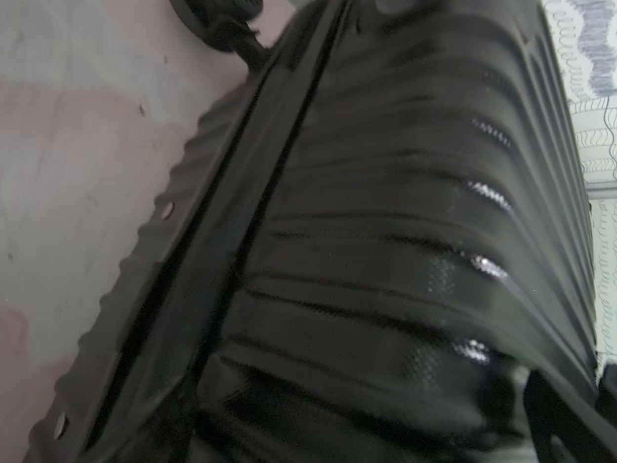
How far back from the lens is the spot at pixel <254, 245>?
It's about 13.2 centimeters away.
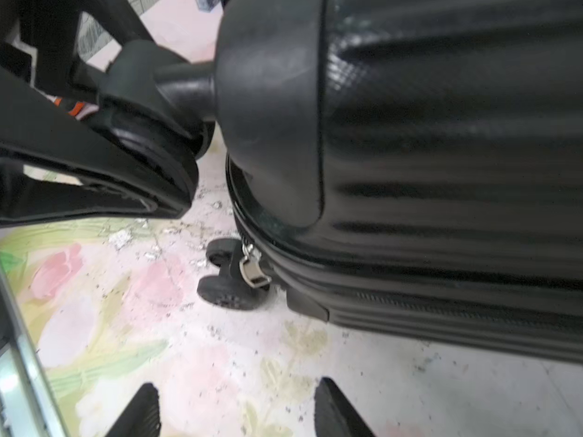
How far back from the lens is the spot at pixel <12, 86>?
It's about 7.1 centimeters away.
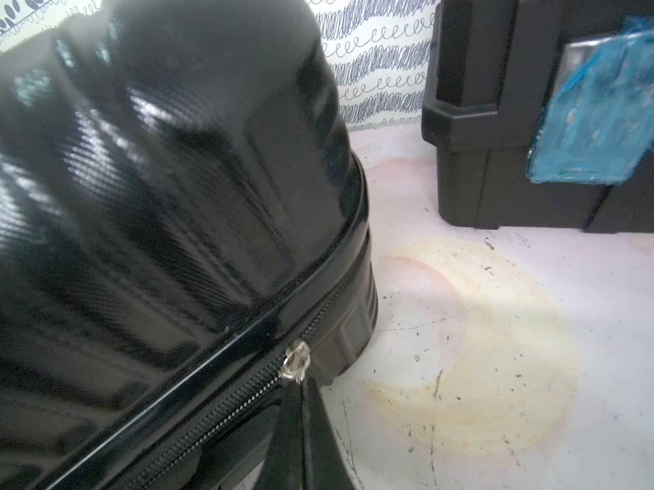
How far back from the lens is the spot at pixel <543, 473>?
It's about 15.9 centimeters away.
